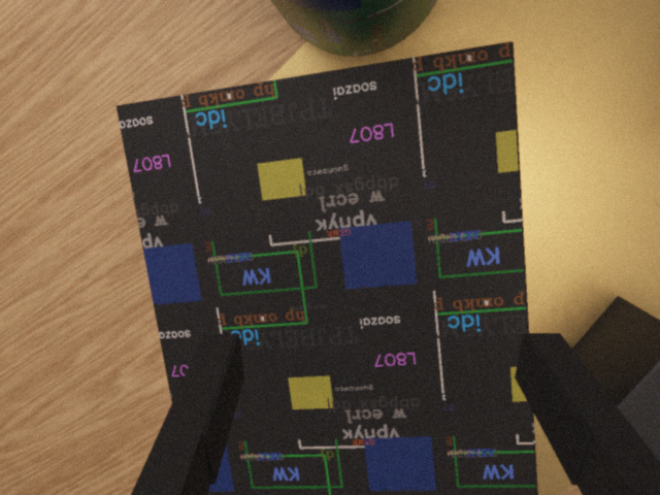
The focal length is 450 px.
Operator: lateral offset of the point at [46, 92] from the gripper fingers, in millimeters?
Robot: 151mm to the left
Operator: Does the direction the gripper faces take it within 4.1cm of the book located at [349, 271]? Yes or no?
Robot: yes
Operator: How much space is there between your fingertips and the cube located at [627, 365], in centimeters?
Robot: 11.6cm
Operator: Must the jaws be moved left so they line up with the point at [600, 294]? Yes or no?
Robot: no
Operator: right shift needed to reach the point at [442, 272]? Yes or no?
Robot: yes
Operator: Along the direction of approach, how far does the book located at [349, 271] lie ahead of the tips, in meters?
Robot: 0.073m
